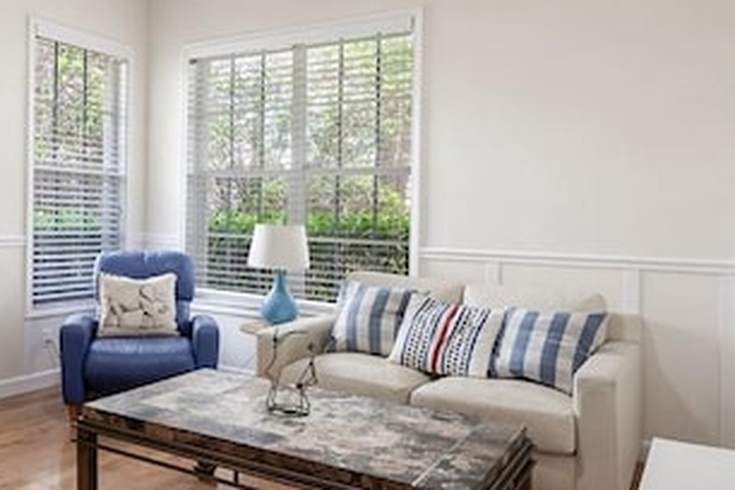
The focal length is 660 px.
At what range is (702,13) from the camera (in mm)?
3244

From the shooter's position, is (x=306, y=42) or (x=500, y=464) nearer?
(x=500, y=464)

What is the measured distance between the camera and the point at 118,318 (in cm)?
381

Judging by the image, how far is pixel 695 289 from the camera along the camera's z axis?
3.32 metres

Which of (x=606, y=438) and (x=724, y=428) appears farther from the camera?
(x=724, y=428)

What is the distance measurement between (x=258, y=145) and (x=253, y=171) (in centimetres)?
19

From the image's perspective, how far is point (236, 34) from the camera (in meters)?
4.51

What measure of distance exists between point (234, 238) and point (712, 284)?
295cm

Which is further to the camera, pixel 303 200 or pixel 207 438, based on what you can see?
pixel 303 200

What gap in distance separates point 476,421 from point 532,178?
1.66 m

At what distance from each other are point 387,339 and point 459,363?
1.45 ft

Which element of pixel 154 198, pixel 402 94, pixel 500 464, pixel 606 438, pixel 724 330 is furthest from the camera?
pixel 154 198

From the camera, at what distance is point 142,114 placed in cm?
492

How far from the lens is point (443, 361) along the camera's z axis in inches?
125

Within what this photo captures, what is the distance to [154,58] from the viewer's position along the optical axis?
489 centimetres

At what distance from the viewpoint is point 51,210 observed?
432 cm

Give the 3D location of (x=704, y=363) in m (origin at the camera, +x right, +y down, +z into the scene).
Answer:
(1.57, 0.55, 3.30)

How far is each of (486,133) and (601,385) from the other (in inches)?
64.0

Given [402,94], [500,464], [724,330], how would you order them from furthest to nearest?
[402,94] > [724,330] > [500,464]

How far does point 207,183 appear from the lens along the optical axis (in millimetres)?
4785

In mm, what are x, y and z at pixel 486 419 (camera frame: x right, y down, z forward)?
(443, 666, 2636)

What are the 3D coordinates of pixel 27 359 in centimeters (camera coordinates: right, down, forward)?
(-224, 74, 417)

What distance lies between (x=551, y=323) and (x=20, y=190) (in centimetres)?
330
